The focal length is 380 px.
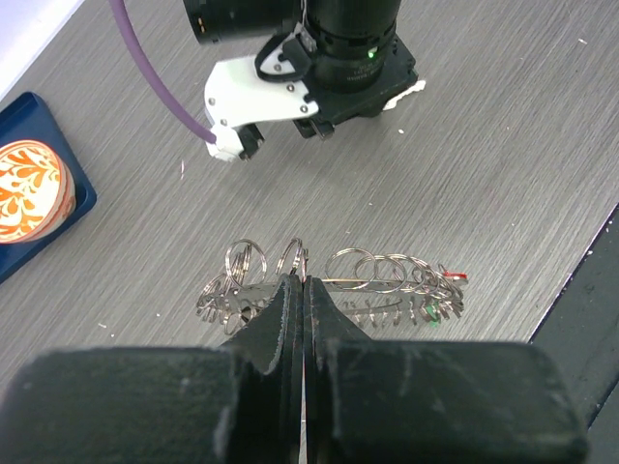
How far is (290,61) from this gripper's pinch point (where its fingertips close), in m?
0.18

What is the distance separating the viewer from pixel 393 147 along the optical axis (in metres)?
0.37

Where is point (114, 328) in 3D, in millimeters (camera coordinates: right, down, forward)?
(-202, 97, 389)

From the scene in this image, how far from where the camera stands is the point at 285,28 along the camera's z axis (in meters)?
0.20

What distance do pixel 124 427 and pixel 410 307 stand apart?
31.1cm

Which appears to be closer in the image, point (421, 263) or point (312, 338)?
point (312, 338)

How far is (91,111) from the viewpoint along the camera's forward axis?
1.557 ft

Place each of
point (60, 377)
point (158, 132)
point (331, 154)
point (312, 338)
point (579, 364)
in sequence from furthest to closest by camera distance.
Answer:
point (158, 132) → point (331, 154) → point (579, 364) → point (312, 338) → point (60, 377)

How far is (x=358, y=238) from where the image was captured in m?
0.35

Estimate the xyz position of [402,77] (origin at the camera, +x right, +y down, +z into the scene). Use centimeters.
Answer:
(6.8, -11.4, 27.7)

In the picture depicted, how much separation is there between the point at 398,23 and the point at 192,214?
0.30 m

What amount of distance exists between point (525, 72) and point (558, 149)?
8.3 centimetres

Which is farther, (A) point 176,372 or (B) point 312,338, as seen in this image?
(B) point 312,338

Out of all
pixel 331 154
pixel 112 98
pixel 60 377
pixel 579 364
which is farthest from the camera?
pixel 112 98

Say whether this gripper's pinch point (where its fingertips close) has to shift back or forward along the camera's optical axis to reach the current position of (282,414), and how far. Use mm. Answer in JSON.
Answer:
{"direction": "back", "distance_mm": 91}

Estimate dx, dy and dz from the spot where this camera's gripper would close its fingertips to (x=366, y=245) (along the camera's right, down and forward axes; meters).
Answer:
(0.054, -0.008, 0.201)

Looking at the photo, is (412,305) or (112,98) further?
(112,98)

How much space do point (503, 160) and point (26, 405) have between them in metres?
0.38

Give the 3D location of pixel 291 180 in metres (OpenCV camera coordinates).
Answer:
(-0.019, -0.054, 0.384)

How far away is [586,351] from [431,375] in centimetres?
33.4

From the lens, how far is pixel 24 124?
0.49 meters

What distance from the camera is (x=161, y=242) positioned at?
0.40 metres

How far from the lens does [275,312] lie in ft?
0.33

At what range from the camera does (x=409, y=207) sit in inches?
13.74

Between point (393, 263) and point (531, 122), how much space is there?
181mm

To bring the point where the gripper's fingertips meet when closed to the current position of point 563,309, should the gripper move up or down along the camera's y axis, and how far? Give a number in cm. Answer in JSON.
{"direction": "down", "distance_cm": 4.2}

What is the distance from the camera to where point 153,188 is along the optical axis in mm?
423
